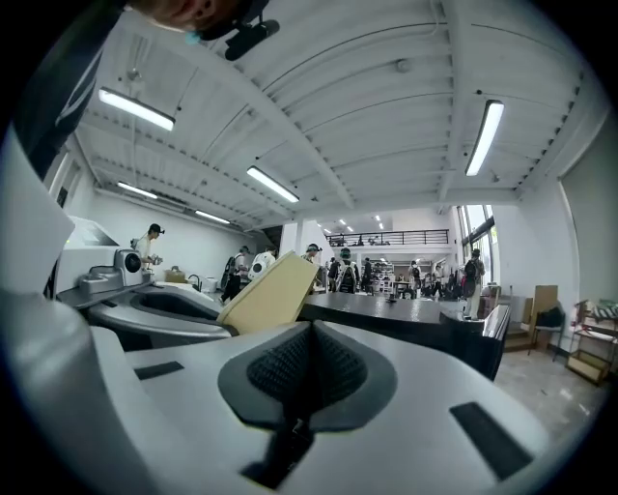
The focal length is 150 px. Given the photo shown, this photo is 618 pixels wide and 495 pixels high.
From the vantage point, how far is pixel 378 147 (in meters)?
2.17

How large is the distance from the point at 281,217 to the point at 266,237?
3.489ft

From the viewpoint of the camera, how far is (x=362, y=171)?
286.3 cm

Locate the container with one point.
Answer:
(268, 294)

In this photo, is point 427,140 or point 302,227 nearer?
point 427,140

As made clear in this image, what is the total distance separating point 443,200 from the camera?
9.386 ft

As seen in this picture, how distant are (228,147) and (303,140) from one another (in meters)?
1.56

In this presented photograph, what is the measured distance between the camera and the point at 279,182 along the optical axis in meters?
3.51

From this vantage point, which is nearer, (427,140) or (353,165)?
(427,140)

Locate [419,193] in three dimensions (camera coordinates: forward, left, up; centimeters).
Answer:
(317.0, -277.6, 136.8)

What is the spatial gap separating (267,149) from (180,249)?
517.2 centimetres

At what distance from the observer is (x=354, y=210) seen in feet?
13.47

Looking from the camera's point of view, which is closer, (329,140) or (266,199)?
(329,140)

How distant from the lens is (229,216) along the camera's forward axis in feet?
17.59

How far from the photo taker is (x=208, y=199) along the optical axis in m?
4.52

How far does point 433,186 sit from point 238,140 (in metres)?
4.36

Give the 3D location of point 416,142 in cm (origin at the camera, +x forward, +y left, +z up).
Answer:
(185.4, -177.2, 176.7)

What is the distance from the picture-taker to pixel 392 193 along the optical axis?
3.46m
